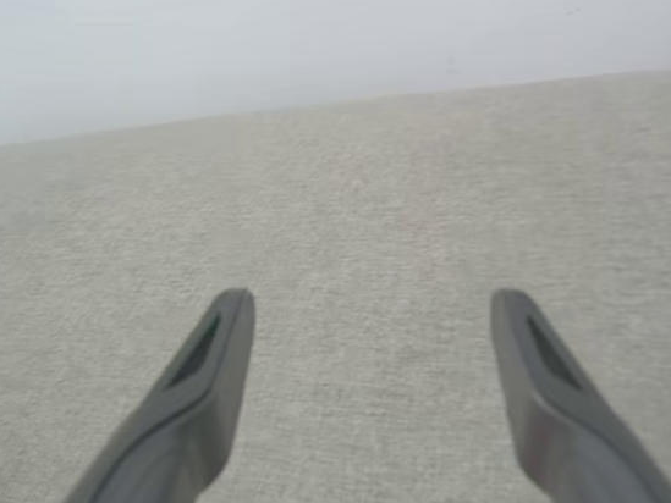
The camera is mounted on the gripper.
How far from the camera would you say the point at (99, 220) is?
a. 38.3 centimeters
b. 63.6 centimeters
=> a
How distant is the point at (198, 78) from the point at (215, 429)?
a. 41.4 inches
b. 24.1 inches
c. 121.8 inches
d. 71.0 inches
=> b
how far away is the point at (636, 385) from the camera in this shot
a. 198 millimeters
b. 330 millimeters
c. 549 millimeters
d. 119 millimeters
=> a
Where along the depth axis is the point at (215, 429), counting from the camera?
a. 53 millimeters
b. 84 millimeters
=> b
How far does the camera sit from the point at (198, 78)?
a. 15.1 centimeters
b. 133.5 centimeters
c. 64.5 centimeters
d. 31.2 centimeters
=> c
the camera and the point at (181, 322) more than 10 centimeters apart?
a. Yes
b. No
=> a
